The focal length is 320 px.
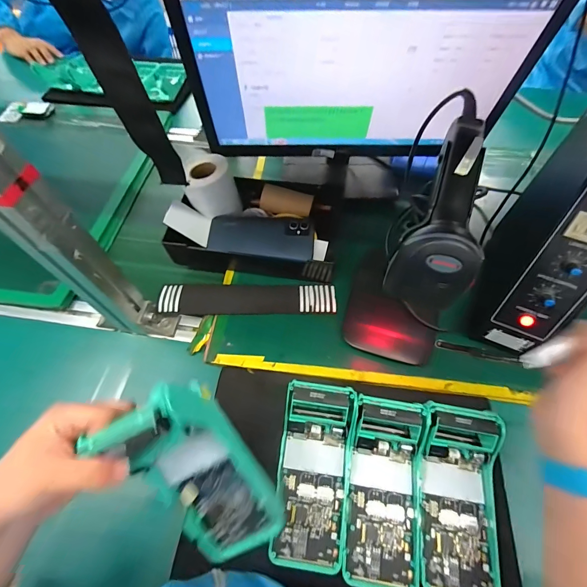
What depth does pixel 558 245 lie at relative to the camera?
0.31 m

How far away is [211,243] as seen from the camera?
47.9 cm

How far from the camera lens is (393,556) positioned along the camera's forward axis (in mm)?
312

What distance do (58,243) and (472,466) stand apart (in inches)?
18.96

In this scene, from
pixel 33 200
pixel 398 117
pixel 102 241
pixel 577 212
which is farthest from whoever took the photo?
pixel 102 241

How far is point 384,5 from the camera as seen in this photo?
0.34 metres

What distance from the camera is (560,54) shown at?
30.55 inches

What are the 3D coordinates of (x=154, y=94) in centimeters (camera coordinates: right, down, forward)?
(-32.8, -47.3, 74.9)

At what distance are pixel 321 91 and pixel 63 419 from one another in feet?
1.56

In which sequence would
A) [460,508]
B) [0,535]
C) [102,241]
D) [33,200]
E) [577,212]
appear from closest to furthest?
[0,535] < [33,200] < [577,212] < [460,508] < [102,241]

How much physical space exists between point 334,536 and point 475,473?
0.17 meters

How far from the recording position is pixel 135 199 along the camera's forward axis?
597 mm

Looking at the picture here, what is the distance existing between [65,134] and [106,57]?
29.52 inches

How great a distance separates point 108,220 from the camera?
0.55m

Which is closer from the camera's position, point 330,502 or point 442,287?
point 442,287

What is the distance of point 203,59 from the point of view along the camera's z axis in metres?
0.40

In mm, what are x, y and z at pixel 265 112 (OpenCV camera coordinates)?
(-41, -264, 461)

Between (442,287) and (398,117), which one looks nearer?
(442,287)

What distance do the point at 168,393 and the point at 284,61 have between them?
0.41m

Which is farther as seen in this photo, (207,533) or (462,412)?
(462,412)

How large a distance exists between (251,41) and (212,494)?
0.48 metres

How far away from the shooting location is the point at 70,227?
302mm

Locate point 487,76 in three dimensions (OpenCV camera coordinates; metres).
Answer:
(0.246, -0.274, 0.400)
